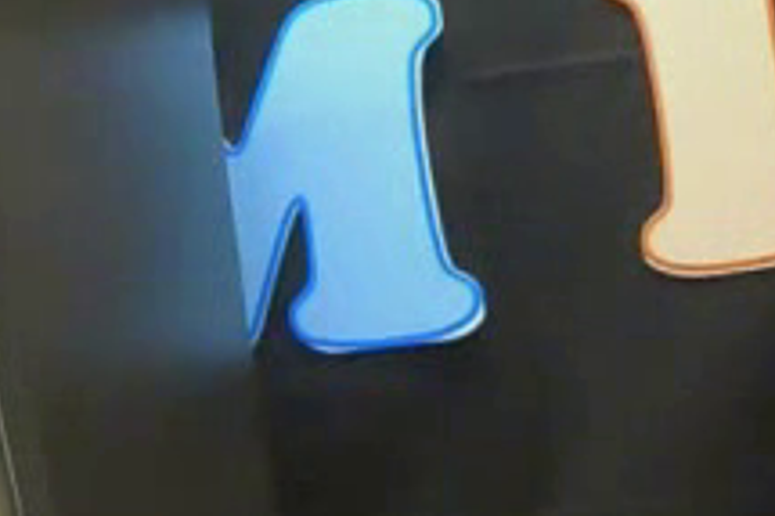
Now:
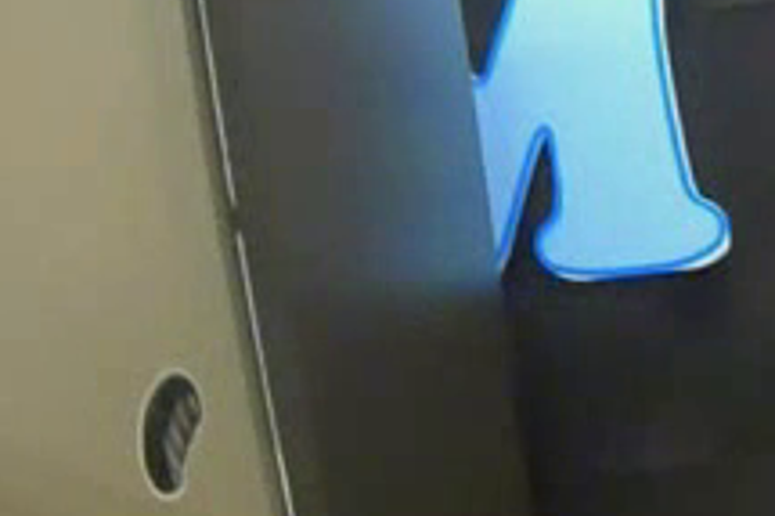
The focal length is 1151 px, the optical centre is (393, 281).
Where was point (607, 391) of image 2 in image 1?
[363, 463]
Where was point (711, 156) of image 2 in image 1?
[467, 227]
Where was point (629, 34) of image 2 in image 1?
[385, 104]
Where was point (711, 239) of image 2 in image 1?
[467, 310]
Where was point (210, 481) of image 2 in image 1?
out of view
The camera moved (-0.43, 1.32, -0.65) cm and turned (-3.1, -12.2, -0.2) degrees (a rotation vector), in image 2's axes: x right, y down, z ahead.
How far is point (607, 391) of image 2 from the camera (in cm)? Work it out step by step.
Match in image 1: (363, 463)
Lens distortion: too large to triangulate
Depth by eye ≈ 91.3 cm
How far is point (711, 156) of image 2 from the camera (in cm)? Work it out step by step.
Match in image 1: (467, 227)
Lens distortion: too large to triangulate
Depth by eye ≈ 87.8 cm
